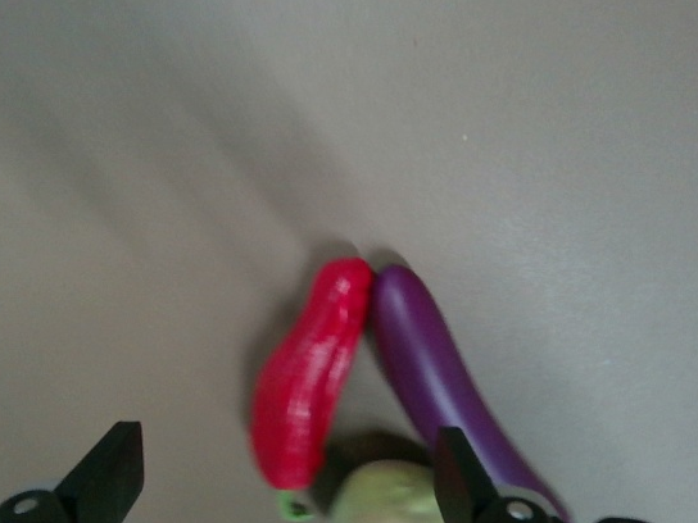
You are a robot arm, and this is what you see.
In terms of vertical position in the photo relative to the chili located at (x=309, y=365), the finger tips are further down.
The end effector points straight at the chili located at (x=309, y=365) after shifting 0.5 centimeters to the right and 0.6 centimeters up.
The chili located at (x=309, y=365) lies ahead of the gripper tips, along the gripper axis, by 8.3 centimeters.
